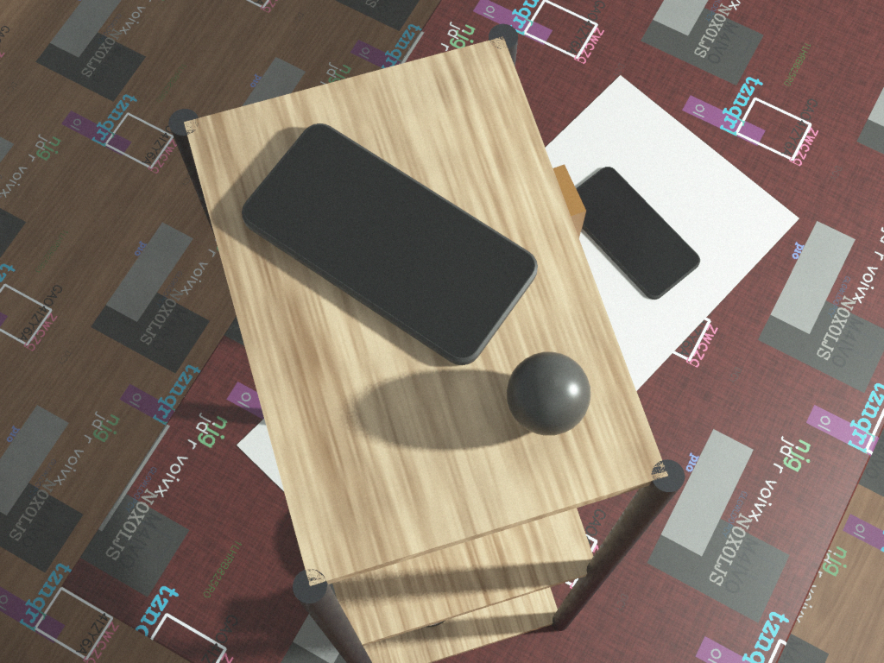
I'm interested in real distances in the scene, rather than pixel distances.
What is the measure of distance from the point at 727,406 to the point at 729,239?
0.19m

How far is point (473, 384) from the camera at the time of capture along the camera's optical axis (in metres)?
0.67

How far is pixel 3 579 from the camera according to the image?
205.5cm

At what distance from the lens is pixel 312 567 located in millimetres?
642

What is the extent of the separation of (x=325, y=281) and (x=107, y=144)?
5.715 feet

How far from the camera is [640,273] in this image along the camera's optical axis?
4.475ft

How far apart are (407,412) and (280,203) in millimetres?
136

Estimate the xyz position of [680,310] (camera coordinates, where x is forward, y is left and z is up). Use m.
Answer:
(1.359, -0.254, 0.023)

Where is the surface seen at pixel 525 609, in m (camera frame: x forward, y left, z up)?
(1.242, -0.081, -0.270)

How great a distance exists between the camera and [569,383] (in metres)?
0.63

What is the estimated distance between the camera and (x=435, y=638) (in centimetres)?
123.2

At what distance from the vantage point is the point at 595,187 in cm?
139.8

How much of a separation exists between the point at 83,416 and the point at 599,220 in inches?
44.03

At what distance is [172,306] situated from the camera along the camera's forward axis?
7.262 feet

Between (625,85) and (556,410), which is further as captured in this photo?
(625,85)

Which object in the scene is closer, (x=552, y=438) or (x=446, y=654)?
(x=552, y=438)

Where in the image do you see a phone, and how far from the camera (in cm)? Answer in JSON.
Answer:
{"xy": [634, 234], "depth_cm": 137.9}

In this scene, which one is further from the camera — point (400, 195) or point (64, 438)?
point (64, 438)
